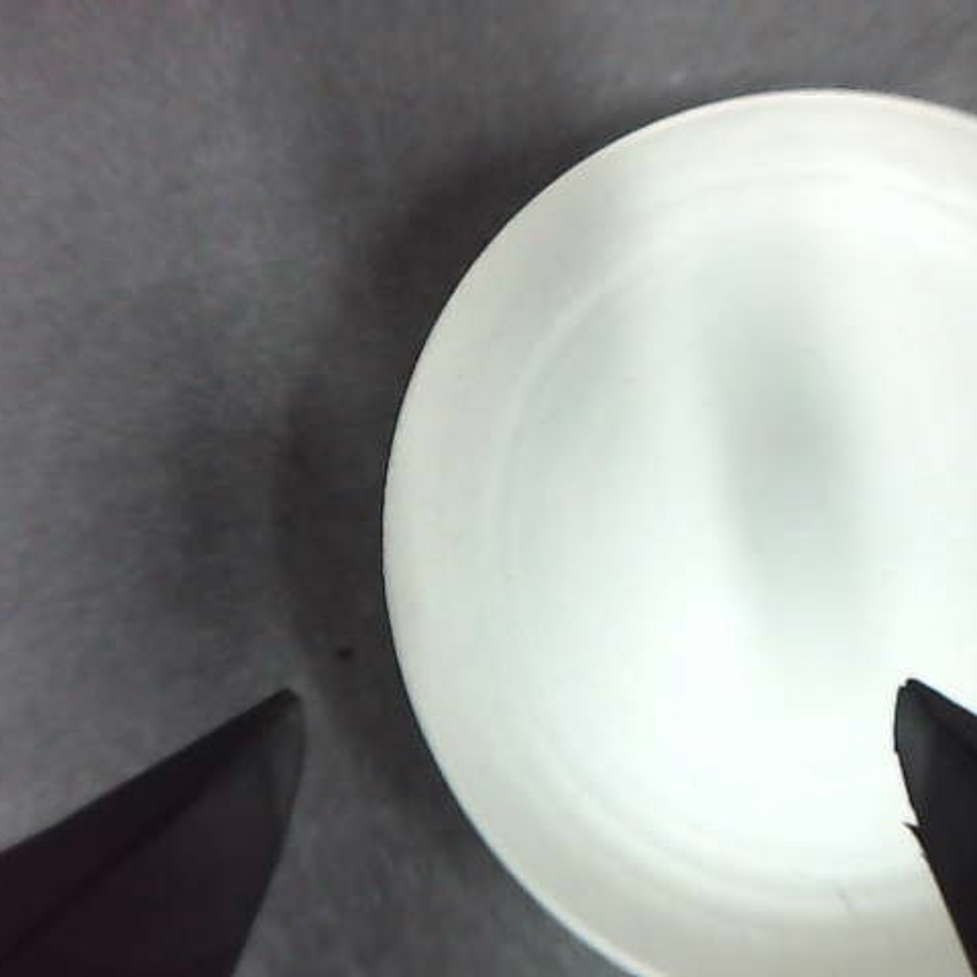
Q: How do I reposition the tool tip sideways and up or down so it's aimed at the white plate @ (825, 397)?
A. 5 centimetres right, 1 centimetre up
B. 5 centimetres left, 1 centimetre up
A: A
